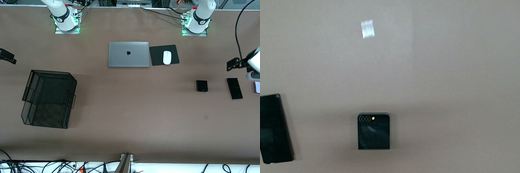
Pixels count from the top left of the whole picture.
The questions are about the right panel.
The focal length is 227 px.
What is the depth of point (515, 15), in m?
0.450
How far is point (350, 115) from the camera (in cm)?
50.5
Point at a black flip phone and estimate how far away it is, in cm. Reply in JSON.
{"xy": [373, 131], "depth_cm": 50.3}
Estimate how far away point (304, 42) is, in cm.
47.0
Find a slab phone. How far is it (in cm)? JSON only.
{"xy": [270, 129], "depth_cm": 50.8}
